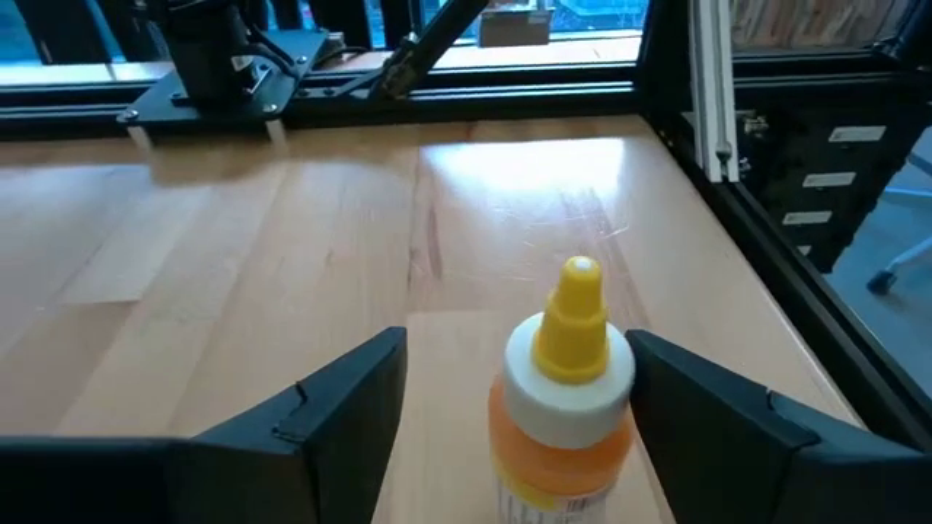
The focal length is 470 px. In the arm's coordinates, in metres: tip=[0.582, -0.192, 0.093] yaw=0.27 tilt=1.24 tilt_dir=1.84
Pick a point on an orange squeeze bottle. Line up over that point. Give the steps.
Orange squeeze bottle: pixel (567, 393)
Spot straight below the gripper: (513, 349)
Offset right in the picture ≈ 0.009 m
Offset up in the picture ≈ -0.018 m
Picture right, in the arm's axes = (cos(yaw), sin(yaw)) = (cos(0.27), sin(0.27)) = (0.964, 0.267)
Picture up, in the arm's axes = (-sin(yaw), cos(yaw)) = (-0.267, 0.964)
Move = offset right * picture right + offset up * picture up = 0.009 * (0.964, 0.267) + (-0.018) * (-0.267, 0.964) = (0.013, -0.015) m
Target = tip + move = (0.582, -0.192) + (0.013, -0.015) = (0.595, -0.207) m
Length of the move = sqrt(0.013^2 + (-0.015)^2) = 0.01985 m
Lined up before the move (within 0.02 m)? 0.01985 < 0.02, so yes
